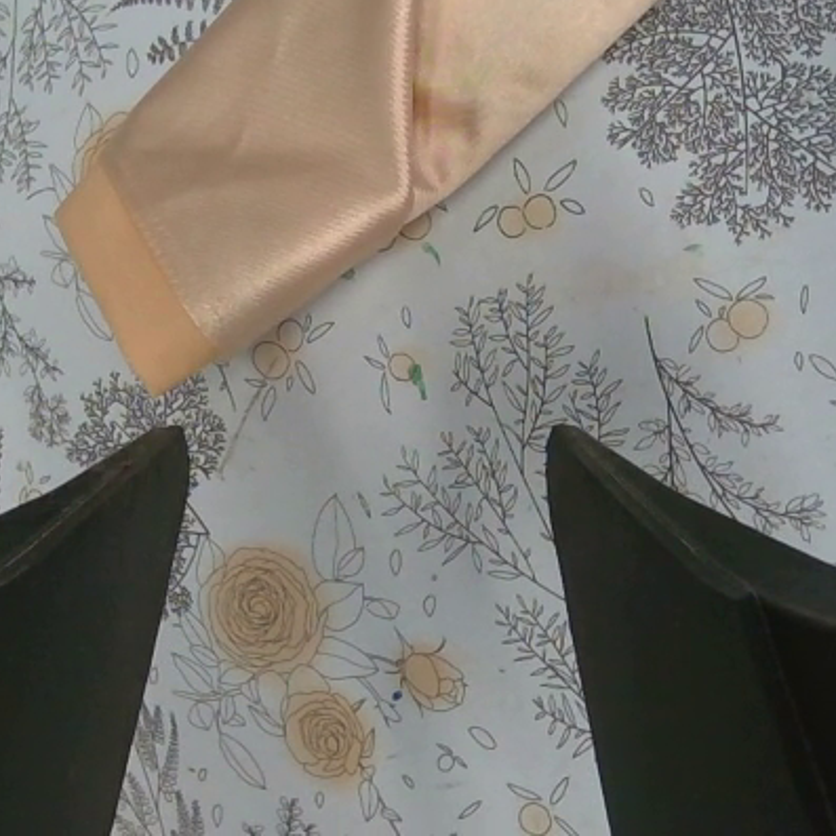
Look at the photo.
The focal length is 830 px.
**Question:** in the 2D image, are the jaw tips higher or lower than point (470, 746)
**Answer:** higher

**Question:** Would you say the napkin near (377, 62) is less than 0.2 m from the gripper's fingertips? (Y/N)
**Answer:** Y

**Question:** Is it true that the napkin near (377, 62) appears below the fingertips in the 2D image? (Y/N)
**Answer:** N

